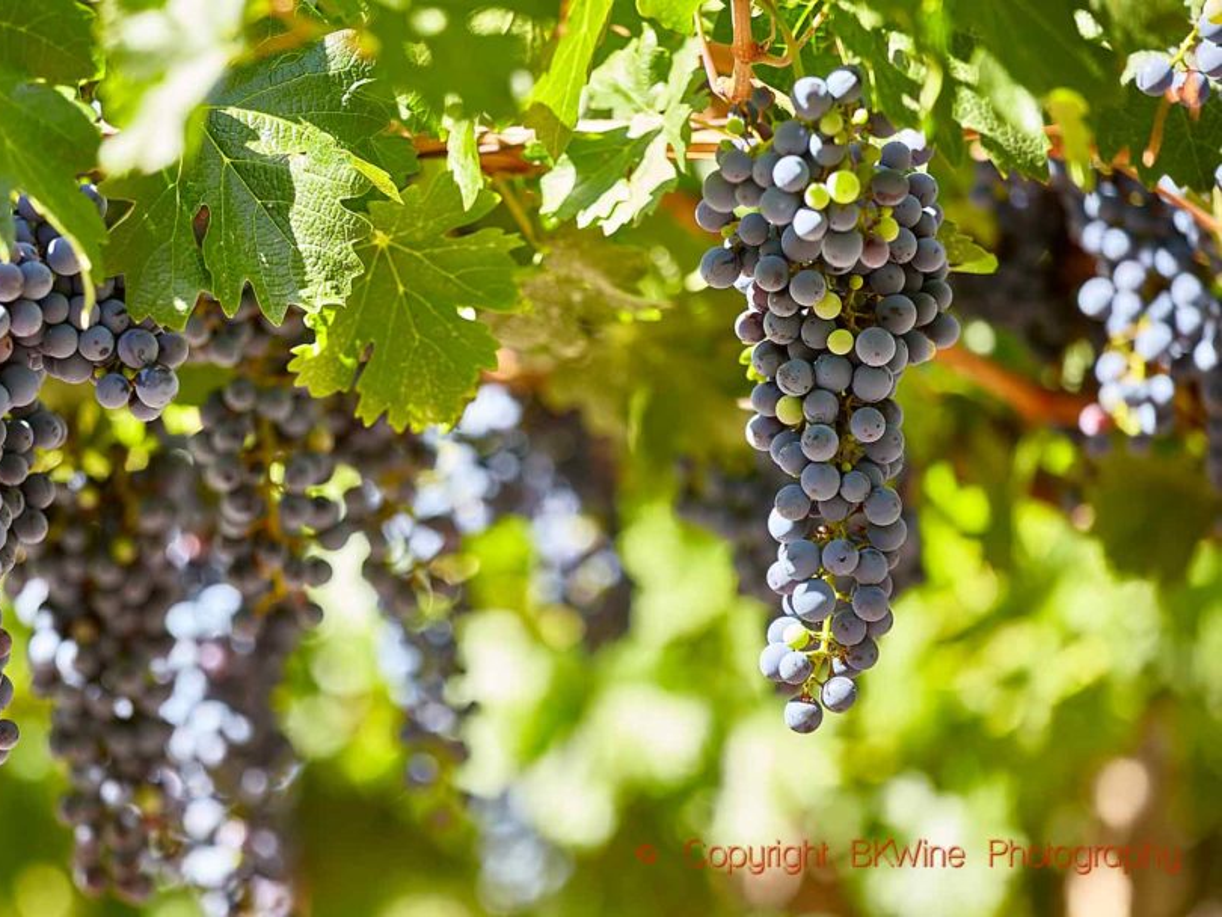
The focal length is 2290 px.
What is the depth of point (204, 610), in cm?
113.7
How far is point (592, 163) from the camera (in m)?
0.777
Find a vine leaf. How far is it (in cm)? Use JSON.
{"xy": [288, 177], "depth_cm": 77.8}
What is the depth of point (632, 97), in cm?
77.4
